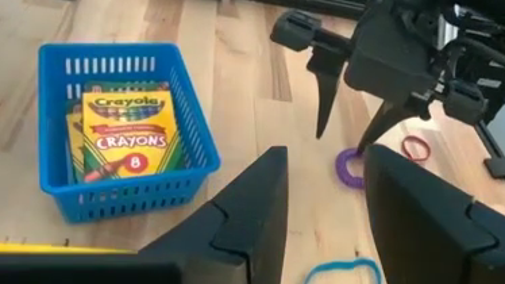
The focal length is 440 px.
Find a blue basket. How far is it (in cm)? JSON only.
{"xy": [74, 62], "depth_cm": 37.3}
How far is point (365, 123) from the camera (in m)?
0.48
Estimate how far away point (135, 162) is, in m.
0.32
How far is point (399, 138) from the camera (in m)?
0.48
